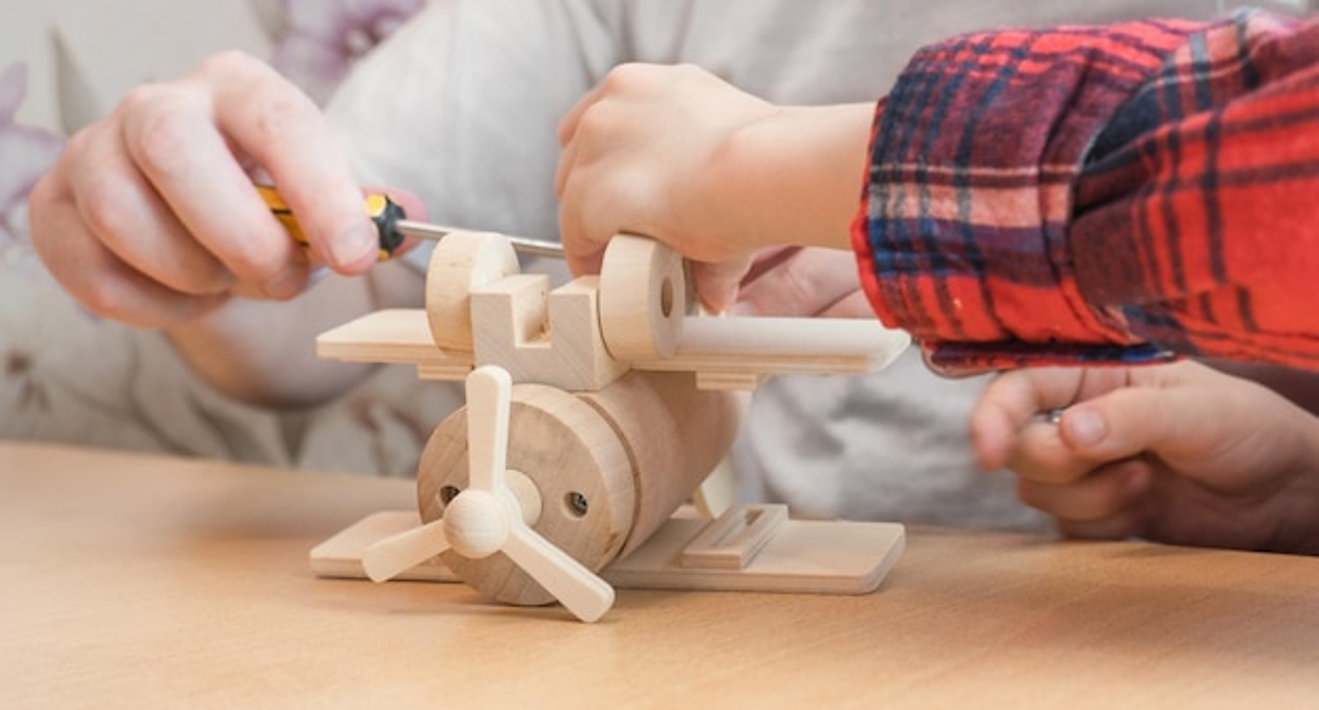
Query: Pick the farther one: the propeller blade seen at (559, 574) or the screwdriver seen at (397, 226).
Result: the screwdriver
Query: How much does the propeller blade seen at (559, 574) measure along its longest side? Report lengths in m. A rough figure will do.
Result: about 0.04 m
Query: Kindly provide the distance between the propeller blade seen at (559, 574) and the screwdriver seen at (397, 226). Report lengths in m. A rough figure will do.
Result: about 0.17 m
